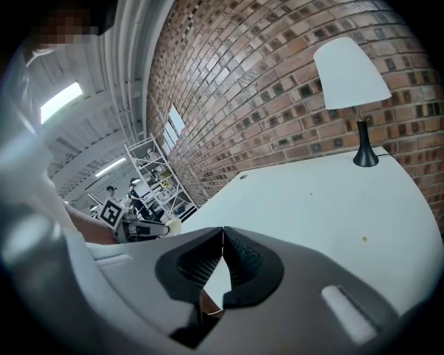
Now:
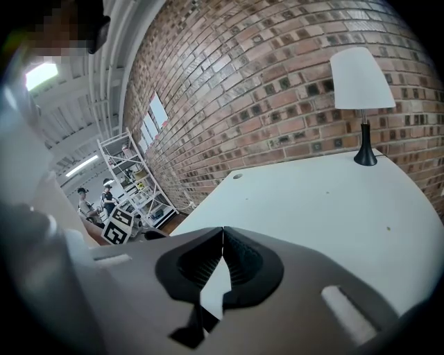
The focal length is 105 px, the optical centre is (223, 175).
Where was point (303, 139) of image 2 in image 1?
[302, 141]
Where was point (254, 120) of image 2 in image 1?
[255, 126]
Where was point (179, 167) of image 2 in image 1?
[197, 168]
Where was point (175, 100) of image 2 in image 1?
[189, 111]
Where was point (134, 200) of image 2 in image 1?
[159, 197]
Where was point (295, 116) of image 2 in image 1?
[291, 120]
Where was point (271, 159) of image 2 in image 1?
[274, 161]
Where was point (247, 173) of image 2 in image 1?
[252, 174]
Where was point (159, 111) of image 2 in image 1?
[177, 120]
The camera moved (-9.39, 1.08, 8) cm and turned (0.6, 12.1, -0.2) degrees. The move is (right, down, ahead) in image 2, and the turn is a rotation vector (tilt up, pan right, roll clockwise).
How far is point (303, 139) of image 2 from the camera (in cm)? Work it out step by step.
Match in image 1: (302, 141)
Lens distortion: too large to triangulate
Depth ≈ 39.6 cm
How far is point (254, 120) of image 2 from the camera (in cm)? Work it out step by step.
Match in image 1: (255, 126)
Lens distortion: too large to triangulate
Depth ≈ 47.5 cm
